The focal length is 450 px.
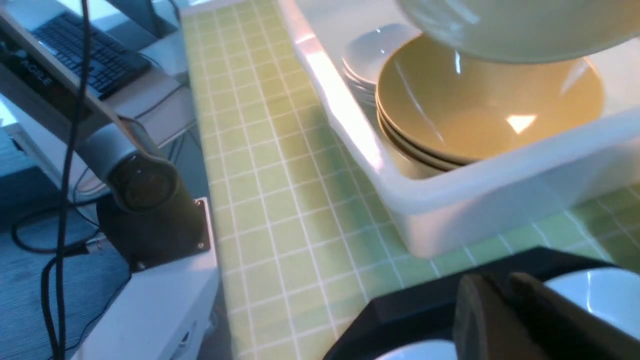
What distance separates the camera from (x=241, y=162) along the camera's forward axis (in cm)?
61.5

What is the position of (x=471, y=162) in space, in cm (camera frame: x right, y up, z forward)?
(12.8, 2.4, 40.9)

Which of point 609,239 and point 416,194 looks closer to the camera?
point 416,194

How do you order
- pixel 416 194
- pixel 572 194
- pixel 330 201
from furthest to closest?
pixel 330 201 > pixel 572 194 > pixel 416 194

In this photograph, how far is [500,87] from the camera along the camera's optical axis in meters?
0.53

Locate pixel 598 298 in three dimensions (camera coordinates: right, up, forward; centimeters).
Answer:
(23.5, -9.6, 39.8)

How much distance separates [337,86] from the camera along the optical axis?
47.1 cm

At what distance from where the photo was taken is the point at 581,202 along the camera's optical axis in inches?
18.82

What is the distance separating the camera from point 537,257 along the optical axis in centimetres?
42.3

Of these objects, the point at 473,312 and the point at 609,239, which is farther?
the point at 609,239

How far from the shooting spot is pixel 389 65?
49.6cm

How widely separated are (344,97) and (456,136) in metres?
0.14

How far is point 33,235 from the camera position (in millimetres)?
1580

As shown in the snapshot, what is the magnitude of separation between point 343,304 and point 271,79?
41.9 centimetres

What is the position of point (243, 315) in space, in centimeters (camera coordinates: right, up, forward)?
(-8.7, -13.0, 46.4)

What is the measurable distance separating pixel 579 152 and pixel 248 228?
1.150 ft

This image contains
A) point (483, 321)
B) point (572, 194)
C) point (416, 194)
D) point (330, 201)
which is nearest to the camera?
point (483, 321)

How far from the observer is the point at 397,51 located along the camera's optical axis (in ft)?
1.66

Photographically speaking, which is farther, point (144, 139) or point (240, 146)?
point (240, 146)

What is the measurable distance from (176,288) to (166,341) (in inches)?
2.21

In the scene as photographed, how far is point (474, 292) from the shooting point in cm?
9.9

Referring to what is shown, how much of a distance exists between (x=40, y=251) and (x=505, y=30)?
164.3 cm

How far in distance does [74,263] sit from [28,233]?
0.895 ft
